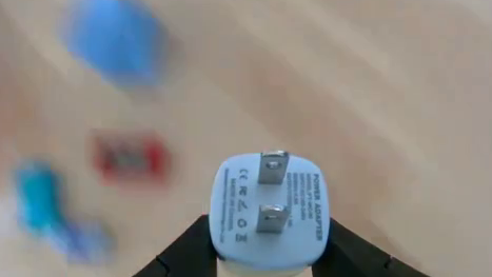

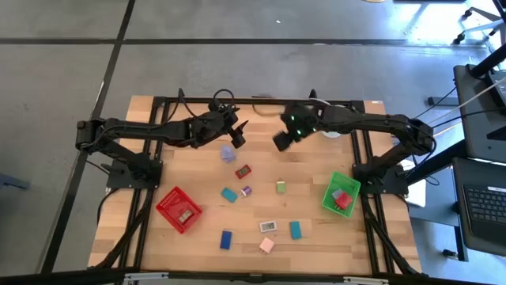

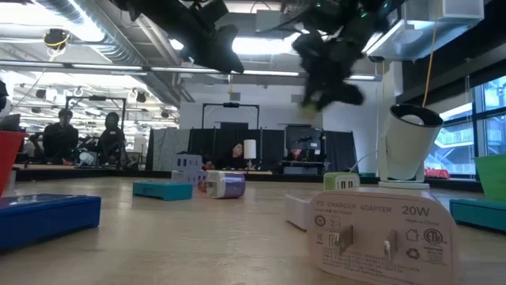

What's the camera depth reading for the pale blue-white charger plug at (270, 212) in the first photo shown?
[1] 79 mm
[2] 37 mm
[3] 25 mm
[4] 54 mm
[1] 79 mm

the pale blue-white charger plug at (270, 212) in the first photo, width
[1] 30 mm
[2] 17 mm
[1] 30 mm

